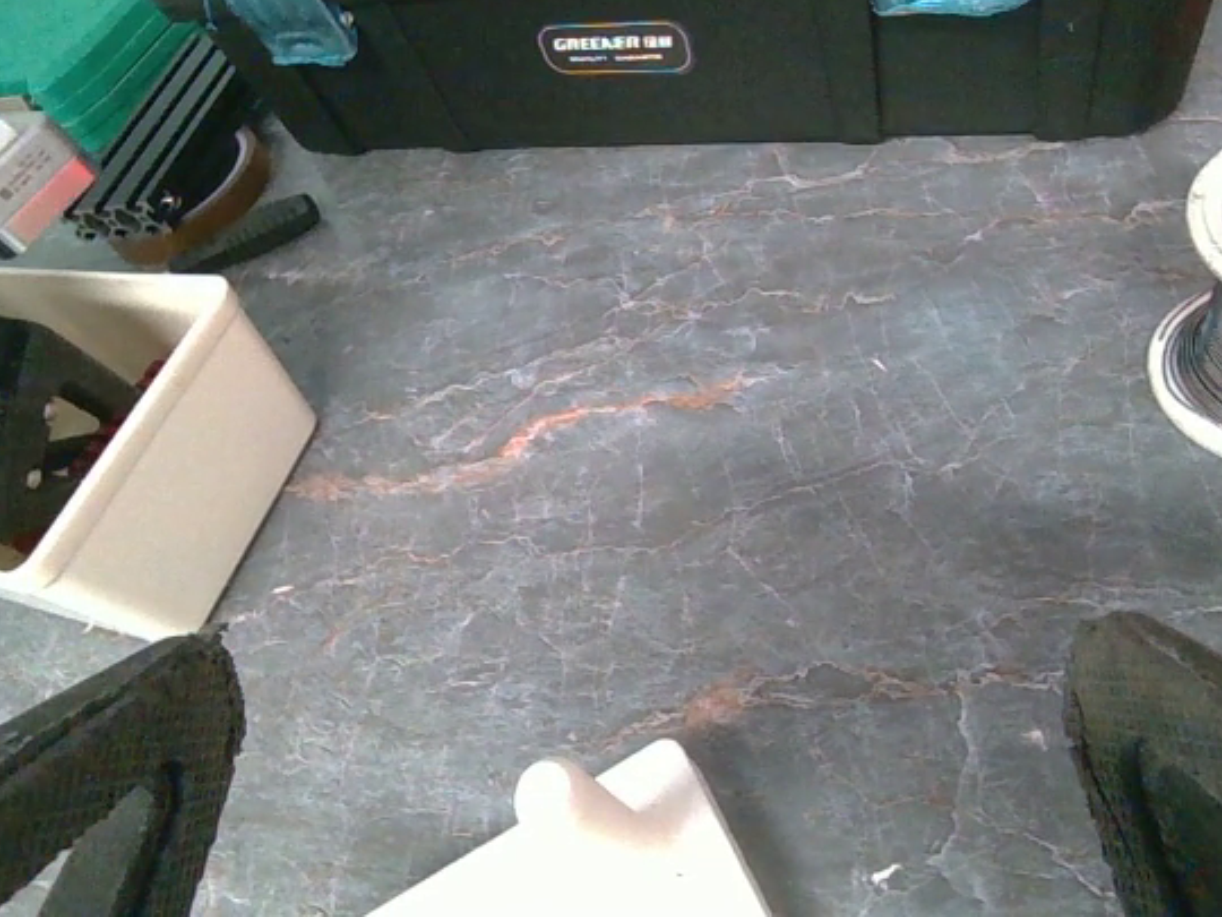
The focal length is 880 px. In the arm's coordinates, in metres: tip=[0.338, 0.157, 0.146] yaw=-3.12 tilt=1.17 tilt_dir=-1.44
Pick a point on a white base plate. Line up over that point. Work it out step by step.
White base plate: pixel (621, 845)
Going straight down, the gripper lands at: (789, 890)
Offset right in the image: about -0.030 m
Offset up in the image: about 0.004 m
Image right, in the arm's axes = (cos(yaw), sin(yaw)) = (cos(-3.12), sin(-3.12)) = (-1.000, -0.022)
Image up, in the arm's axes = (-sin(yaw), cos(yaw)) = (0.022, -1.000)
Move = offset right * image right + offset up * image up = -0.030 * (-1.000, -0.022) + 0.004 * (0.022, -1.000) = (0.030, -0.003) m
Target = tip + move = (0.338, 0.157) + (0.030, -0.003) = (0.368, 0.154) m
Length of the move = sqrt(0.030^2 + (-0.003)^2) = 0.030 m
Already lined up (within 0.02 m)? 0.030 >= 0.02, so no
